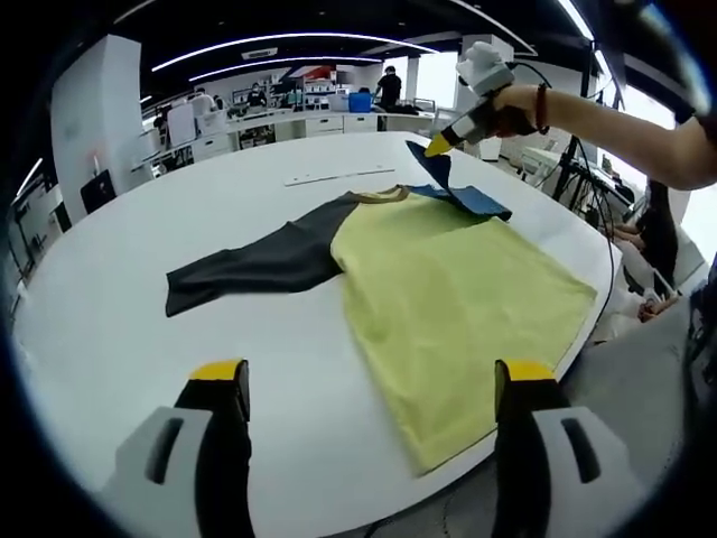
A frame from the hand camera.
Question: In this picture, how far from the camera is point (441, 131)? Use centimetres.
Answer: 28.1

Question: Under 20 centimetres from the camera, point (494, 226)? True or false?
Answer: False

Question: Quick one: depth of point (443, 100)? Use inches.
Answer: 172.6

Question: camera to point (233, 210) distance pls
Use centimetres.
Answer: 41.2

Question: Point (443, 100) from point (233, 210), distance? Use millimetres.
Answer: 5798

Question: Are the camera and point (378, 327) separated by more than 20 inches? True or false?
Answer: False

